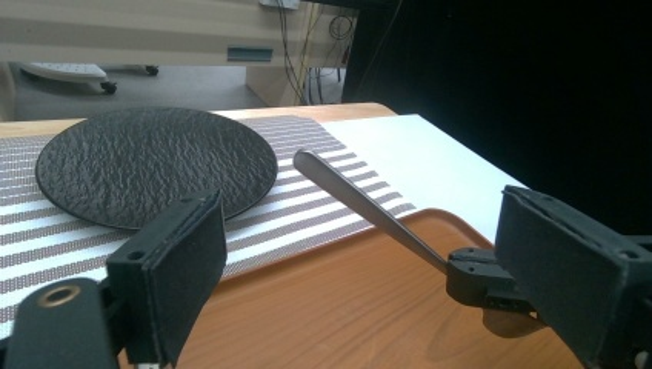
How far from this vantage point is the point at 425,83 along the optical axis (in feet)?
4.700

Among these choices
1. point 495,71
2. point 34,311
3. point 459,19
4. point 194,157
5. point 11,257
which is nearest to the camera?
point 34,311

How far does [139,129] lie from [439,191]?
0.365 meters

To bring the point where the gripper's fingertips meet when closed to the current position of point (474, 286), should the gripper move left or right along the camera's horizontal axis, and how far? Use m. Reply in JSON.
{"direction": "right", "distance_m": 0.064}

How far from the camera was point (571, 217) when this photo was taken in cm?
7.6

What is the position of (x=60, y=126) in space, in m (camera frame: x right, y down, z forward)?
(-0.319, -0.068, 0.397)

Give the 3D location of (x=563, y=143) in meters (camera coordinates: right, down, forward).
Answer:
(0.609, -0.103, 0.852)

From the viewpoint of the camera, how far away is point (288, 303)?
0.818 ft

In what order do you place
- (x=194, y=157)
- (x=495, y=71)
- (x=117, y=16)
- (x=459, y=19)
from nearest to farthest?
1. (x=194, y=157)
2. (x=495, y=71)
3. (x=117, y=16)
4. (x=459, y=19)

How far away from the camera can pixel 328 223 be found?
1.097 feet

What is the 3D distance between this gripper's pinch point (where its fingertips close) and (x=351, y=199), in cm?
5.0

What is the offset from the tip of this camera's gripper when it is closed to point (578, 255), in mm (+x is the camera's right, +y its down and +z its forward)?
(43, 8, -45)

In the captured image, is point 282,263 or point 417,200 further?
point 417,200

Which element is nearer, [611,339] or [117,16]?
[611,339]

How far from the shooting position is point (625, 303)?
0.060m

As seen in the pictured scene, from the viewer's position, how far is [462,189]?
17.73 inches

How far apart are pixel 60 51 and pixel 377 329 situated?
1.396m

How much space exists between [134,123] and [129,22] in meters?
1.077

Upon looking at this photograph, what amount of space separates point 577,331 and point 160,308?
8.6 cm

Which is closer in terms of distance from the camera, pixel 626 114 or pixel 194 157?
pixel 194 157

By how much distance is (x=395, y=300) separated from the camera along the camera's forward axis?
0.900 ft

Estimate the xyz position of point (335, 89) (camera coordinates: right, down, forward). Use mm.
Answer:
(55, -575, 2047)

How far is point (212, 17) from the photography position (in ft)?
4.321

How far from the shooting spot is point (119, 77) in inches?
71.51

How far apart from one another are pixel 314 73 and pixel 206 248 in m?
1.768

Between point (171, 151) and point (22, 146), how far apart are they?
137 mm

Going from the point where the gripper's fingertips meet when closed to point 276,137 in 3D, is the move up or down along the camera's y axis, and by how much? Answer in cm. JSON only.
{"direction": "up", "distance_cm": 7.0}
